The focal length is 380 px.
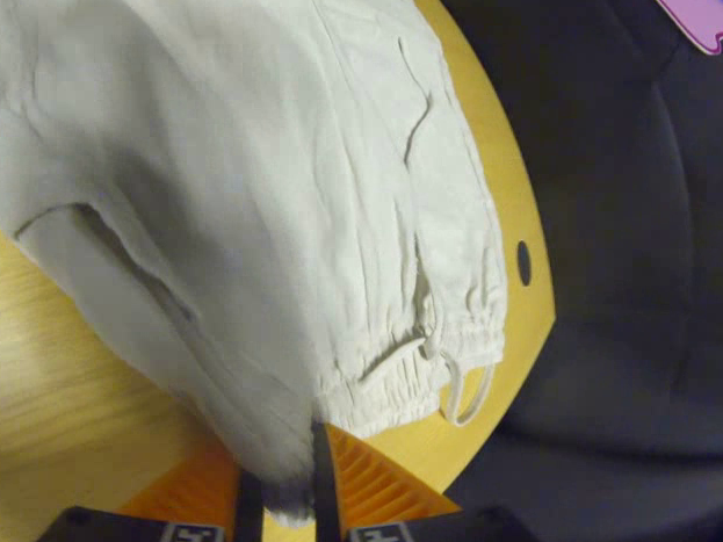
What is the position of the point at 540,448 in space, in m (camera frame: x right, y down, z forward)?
(0.333, 0.343, 0.530)

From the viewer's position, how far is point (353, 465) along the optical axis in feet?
0.344

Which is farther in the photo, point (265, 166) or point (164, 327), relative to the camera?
point (265, 166)

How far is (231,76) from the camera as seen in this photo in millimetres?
127

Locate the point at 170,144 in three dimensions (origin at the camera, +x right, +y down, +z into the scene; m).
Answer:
(-0.063, -0.049, 0.106)

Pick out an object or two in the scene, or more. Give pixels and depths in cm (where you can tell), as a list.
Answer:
- waist [397, 385]: 18.3 cm
- loose drawstring [465, 390]

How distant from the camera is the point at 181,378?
0.346 feet

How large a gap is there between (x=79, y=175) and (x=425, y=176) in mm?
197

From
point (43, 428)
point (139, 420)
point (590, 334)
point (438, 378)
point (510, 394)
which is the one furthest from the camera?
point (590, 334)

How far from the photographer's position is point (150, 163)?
0.102 metres

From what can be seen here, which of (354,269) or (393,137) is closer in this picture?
(354,269)

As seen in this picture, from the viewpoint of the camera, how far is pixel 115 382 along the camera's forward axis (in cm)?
9.7

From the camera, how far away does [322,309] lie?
15.2cm

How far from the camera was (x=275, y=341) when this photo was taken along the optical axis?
0.438 feet

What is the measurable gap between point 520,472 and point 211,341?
0.621m

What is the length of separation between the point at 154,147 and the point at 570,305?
1.976 feet

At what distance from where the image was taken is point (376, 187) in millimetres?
182

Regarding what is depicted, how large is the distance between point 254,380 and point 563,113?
538 millimetres
